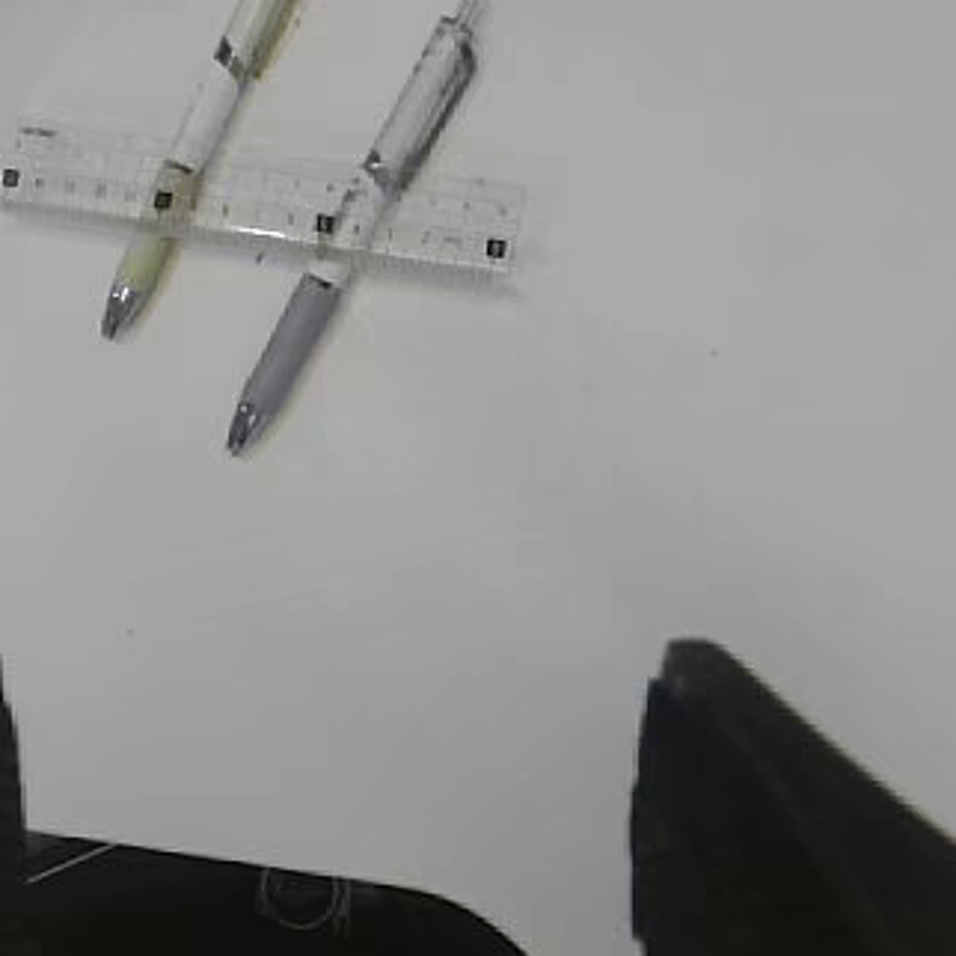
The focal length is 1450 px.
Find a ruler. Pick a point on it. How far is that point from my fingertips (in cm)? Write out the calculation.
Where the fingertips would meet: pixel (317, 688), depth ≈ 12.1 cm
Ruler: pixel (84, 173), depth ≈ 43.5 cm
Forward = object depth - fingertip depth = 43.5 - 12.1 = 31.4 cm
Right of the fingertips ≈ -7.3 cm
Down from the fingertips ≈ -8.8 cm
Straight-line distance = √(forward² + right² + down²) = √(31.4² + (-7.3)² + (-8.8)²) = 33.4 cm
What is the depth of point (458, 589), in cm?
39.6
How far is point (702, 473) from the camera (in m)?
0.384
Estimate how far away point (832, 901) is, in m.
0.080
